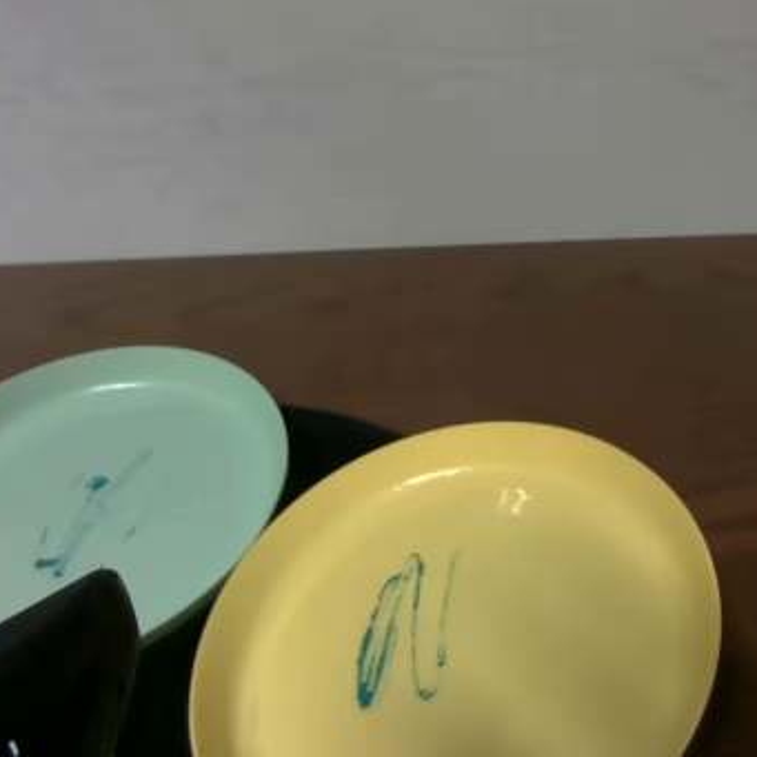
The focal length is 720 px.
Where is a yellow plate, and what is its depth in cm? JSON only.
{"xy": [465, 611], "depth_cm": 26.1}
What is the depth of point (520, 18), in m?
0.505
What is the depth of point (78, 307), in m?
0.534
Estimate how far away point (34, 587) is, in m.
0.291
